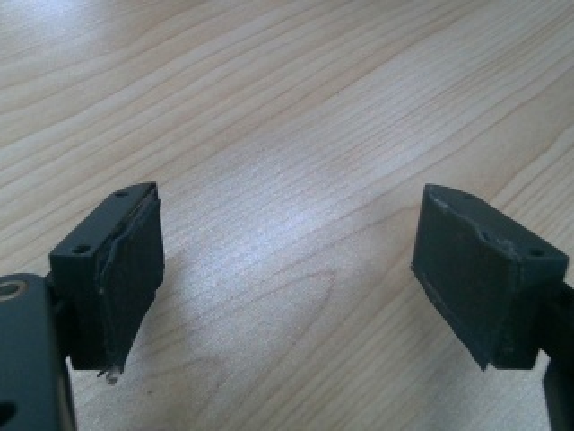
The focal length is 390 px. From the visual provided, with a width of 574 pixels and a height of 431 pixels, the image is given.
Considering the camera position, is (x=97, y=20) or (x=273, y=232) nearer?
(x=273, y=232)

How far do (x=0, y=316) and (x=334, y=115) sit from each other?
120mm

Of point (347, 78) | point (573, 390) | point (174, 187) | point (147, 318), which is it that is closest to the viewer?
point (573, 390)

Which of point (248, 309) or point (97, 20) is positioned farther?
point (97, 20)

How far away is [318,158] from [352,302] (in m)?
0.051

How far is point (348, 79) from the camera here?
15.7 centimetres

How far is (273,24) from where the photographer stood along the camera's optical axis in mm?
169

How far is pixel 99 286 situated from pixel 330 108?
110 mm

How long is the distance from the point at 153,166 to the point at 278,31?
84 mm

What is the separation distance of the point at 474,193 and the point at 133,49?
0.462 feet

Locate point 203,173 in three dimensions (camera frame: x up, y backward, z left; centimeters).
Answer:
(1.4, -12.9, 2.8)

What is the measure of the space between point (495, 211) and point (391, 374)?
0.164ft

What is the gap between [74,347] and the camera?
0.224ft

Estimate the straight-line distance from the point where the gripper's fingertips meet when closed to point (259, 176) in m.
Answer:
0.026

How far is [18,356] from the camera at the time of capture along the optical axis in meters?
0.052

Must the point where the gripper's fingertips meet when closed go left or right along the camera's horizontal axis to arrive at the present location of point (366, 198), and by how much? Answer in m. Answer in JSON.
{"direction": "right", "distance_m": 0.027}

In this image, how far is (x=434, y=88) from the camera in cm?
15.8

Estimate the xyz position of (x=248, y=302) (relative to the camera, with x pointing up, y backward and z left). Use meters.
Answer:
(-0.025, -0.110, 0.011)

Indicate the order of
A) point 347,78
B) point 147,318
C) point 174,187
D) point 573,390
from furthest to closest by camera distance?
point 347,78
point 174,187
point 147,318
point 573,390

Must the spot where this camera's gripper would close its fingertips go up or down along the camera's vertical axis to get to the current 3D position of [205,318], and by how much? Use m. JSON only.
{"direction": "down", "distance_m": 0.033}

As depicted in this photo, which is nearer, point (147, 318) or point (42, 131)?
point (147, 318)

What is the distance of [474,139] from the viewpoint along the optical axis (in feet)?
0.483

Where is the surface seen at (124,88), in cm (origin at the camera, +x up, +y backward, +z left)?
(4.8, -14.4, 6.2)

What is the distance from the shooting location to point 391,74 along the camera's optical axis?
0.160 m

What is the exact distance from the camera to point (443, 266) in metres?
0.091

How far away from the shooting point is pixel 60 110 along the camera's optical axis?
0.447 ft

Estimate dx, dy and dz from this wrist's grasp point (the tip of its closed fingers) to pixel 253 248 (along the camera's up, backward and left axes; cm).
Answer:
(-1.5, -1.0, 0.9)
